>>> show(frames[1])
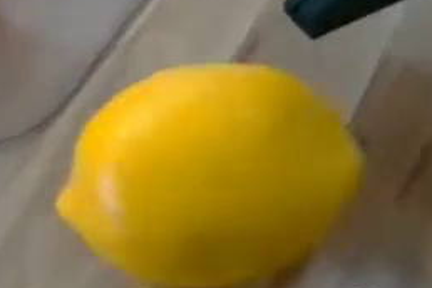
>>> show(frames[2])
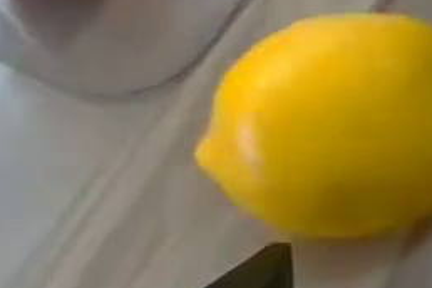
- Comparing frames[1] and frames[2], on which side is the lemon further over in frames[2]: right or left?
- right
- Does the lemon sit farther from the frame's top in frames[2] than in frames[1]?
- no
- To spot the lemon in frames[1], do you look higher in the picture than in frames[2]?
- no
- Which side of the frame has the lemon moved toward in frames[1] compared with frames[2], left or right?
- left
